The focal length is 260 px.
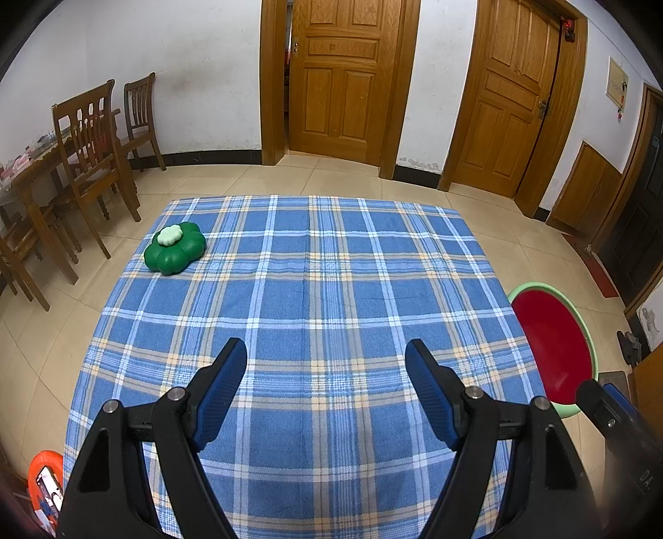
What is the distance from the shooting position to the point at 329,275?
0.313 meters

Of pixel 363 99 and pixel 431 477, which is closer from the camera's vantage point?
pixel 431 477

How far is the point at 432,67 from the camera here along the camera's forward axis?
3.552 feet

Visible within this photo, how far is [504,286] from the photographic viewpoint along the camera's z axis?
1.085 meters

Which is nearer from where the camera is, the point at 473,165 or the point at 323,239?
the point at 323,239

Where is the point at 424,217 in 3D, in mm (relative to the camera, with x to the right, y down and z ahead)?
(170, -100, 418)

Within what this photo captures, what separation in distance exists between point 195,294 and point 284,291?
111 millimetres

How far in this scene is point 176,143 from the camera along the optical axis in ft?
5.545

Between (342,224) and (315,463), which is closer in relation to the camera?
(315,463)

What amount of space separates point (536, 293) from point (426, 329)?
0.950ft

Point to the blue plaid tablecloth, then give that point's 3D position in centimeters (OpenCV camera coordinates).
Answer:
[323, 307], at (-0.5, 3.6, 28.0)

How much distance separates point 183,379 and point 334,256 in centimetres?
23.7

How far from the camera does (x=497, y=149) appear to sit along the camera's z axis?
1.563m

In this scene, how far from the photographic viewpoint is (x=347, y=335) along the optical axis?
25.7 centimetres

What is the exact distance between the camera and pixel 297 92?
161.7 centimetres

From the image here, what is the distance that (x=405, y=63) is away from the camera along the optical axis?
1112 millimetres

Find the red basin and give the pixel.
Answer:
[553, 344]

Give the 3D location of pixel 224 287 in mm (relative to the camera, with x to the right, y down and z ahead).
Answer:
(-125, 16, 289)

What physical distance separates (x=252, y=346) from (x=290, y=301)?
0.068 m
